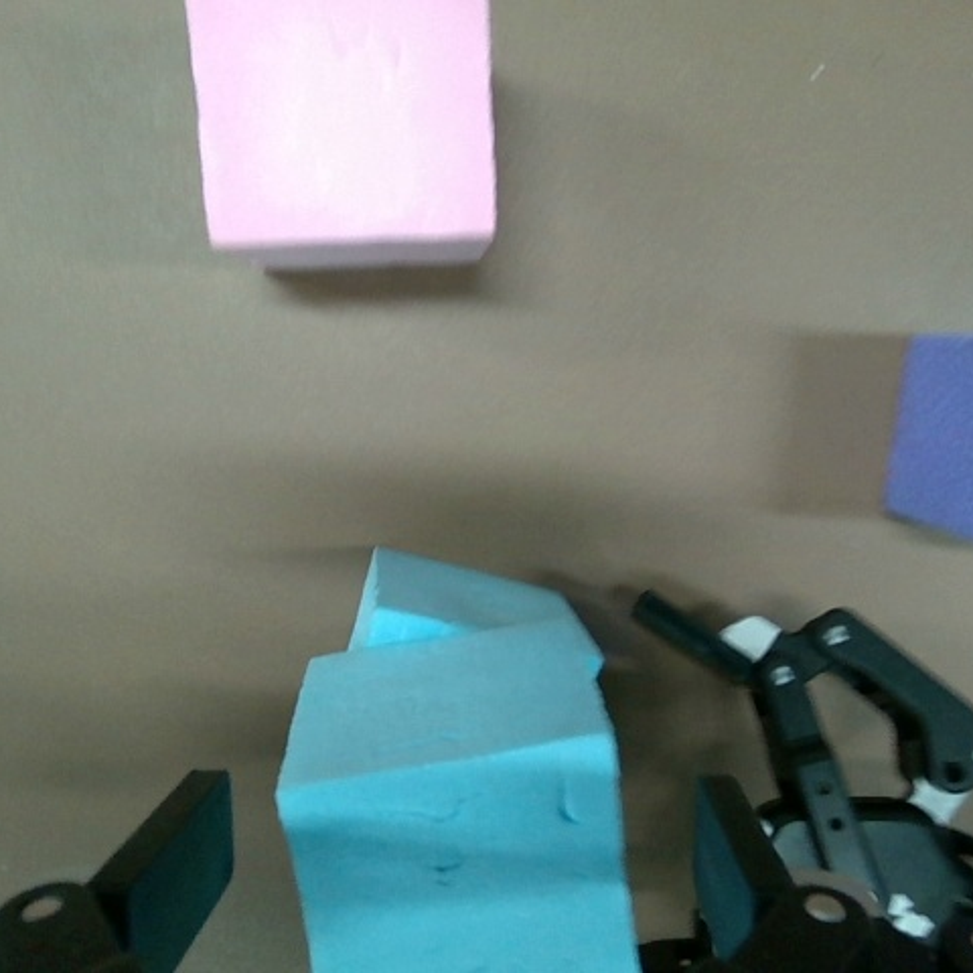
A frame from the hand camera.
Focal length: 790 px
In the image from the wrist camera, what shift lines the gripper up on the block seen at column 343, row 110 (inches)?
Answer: 1.0 in to the left, 5.6 in up
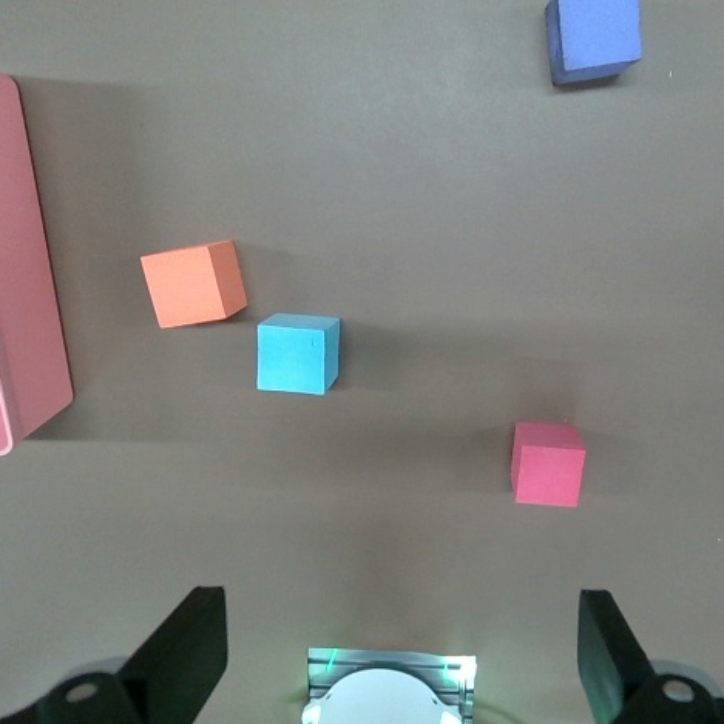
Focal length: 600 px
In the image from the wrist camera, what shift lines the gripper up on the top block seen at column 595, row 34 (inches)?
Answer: 4.8 in to the right, 11.5 in up
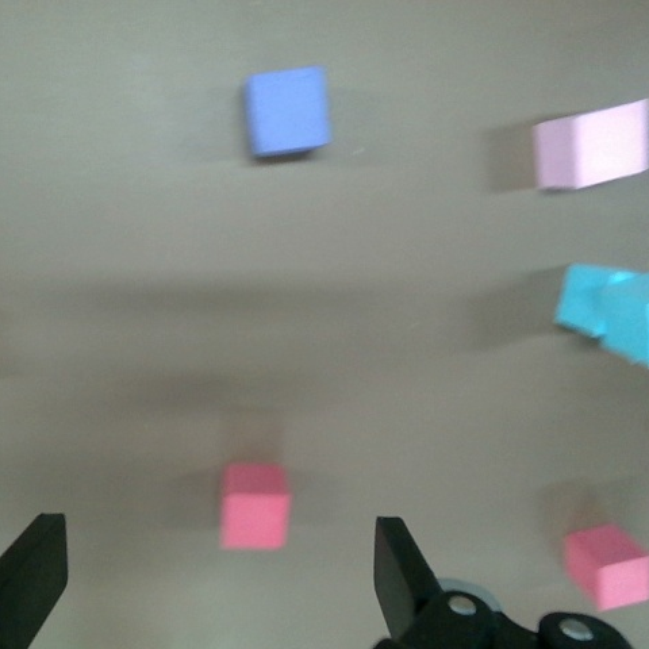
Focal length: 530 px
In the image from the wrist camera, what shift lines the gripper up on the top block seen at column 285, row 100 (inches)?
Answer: 1.3 in to the right, 8.7 in up
